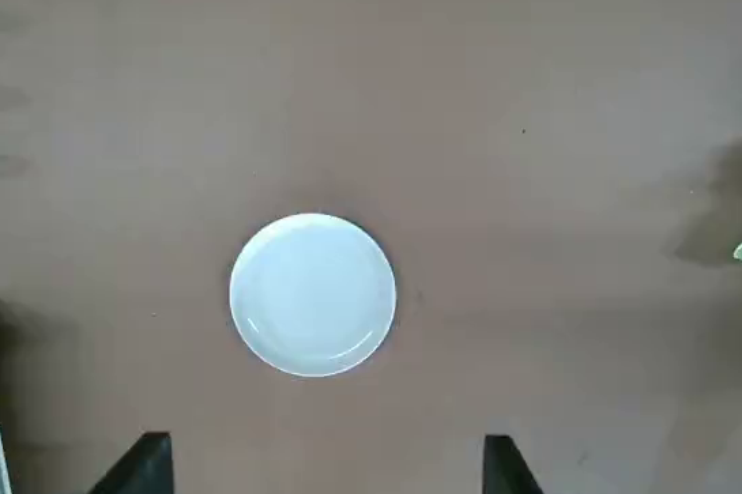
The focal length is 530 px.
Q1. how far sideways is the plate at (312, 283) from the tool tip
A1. 51 mm to the left

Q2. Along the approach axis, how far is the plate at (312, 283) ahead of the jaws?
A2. 438 mm

